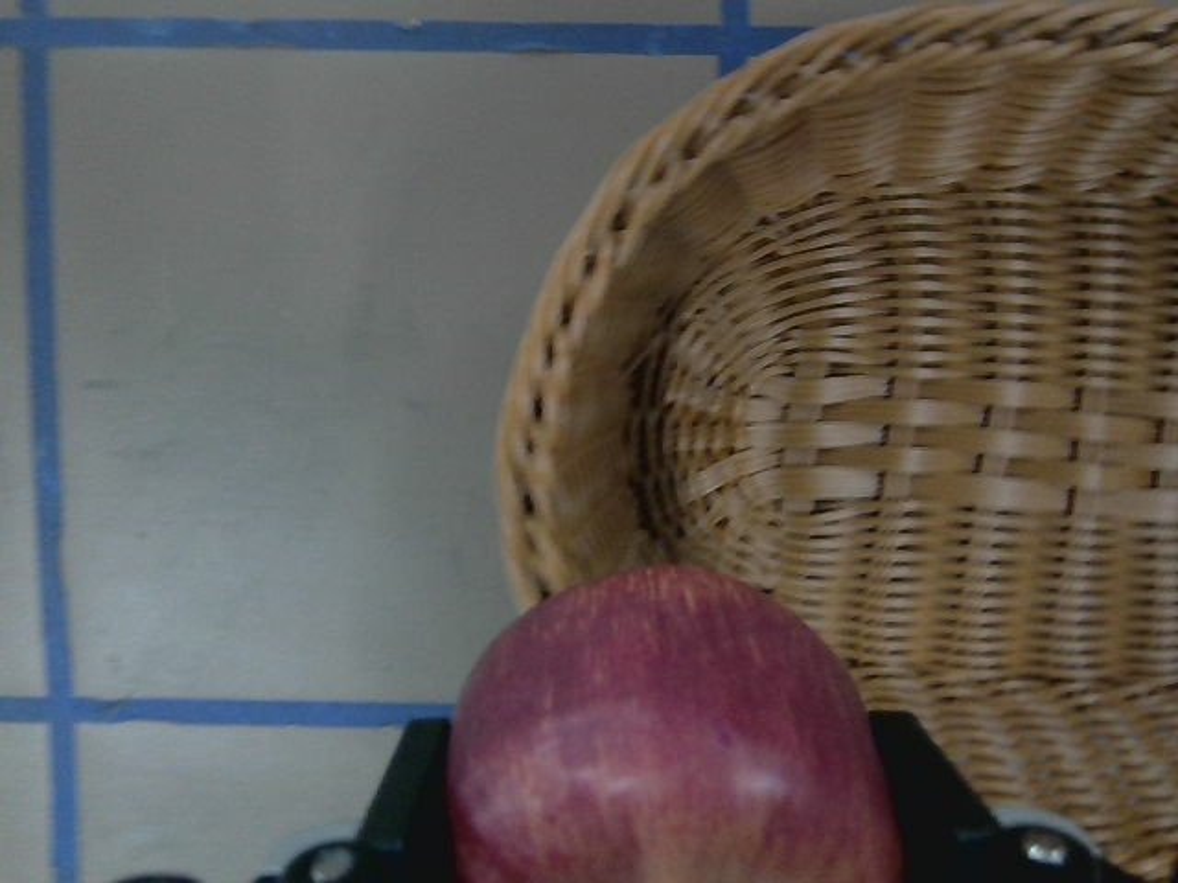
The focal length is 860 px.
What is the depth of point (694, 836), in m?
0.130
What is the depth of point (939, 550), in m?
0.294
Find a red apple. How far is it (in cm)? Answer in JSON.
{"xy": [659, 727], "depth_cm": 13.5}
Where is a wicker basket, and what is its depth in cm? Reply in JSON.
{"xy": [849, 363], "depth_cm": 28.7}
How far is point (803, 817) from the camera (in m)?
0.130
